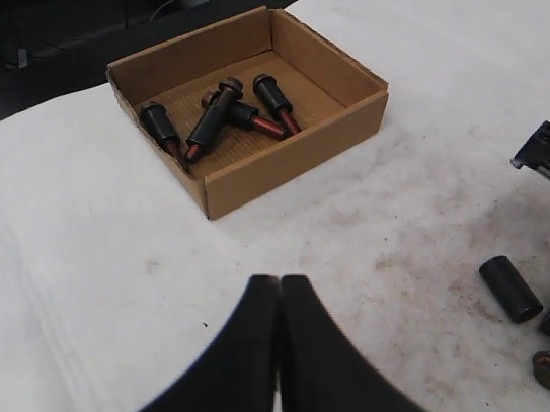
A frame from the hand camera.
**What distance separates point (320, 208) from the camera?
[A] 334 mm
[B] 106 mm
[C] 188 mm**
[A] 334 mm

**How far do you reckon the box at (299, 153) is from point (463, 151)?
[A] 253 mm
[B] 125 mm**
[B] 125 mm

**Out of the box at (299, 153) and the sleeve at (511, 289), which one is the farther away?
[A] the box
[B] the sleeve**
[A] the box

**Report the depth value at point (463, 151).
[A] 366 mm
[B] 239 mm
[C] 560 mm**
[A] 366 mm

